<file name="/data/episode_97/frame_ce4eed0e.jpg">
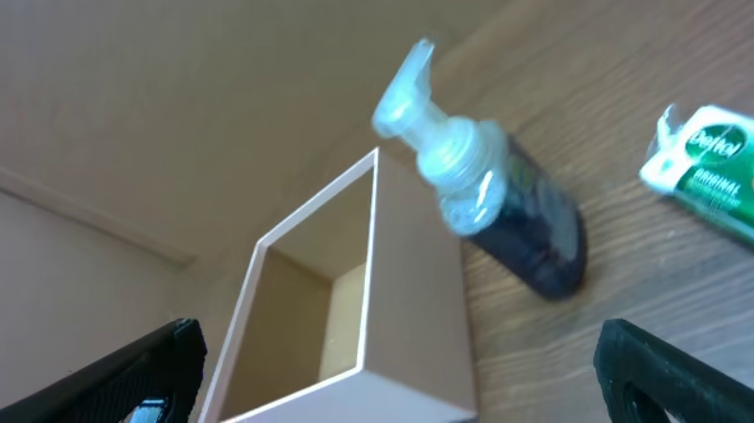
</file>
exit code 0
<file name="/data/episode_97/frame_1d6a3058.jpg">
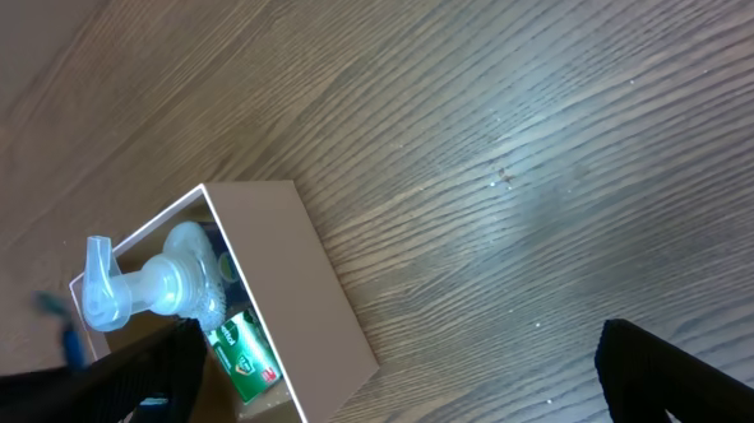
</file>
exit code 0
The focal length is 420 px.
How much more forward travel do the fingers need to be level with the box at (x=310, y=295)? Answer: 7.6 inches
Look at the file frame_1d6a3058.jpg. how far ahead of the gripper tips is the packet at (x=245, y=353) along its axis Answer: 8.5 inches
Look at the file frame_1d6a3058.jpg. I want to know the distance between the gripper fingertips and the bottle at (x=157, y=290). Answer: 9.4 inches
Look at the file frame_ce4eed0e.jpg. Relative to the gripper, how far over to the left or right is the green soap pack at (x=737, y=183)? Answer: 6.7 inches right
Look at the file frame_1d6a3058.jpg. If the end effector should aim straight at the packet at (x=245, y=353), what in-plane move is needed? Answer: 5.5 inches left, 8.9 inches down
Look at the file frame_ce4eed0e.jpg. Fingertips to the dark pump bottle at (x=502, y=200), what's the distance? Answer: 5.7 inches
